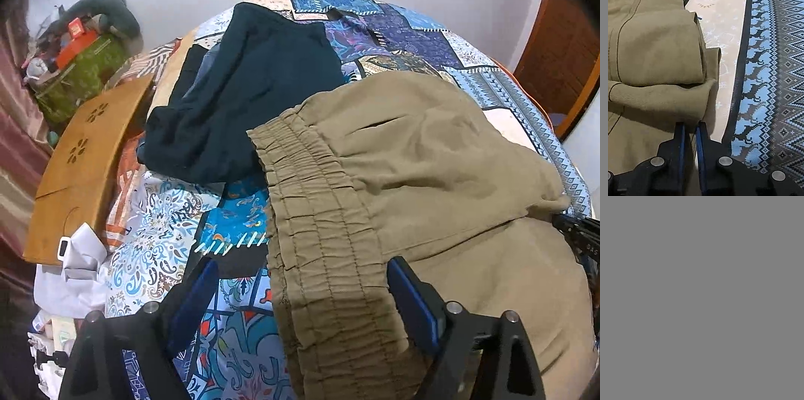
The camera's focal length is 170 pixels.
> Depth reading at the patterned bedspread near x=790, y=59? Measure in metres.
0.130
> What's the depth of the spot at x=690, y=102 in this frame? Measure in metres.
0.111
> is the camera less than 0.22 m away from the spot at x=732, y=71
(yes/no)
yes
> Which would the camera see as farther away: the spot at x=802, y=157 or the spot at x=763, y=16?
spot at x=763, y=16
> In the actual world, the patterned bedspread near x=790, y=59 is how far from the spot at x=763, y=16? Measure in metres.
0.076
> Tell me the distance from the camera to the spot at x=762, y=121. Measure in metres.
0.115
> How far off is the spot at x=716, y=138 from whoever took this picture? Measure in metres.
0.119
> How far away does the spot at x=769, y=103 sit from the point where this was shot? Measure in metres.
0.120
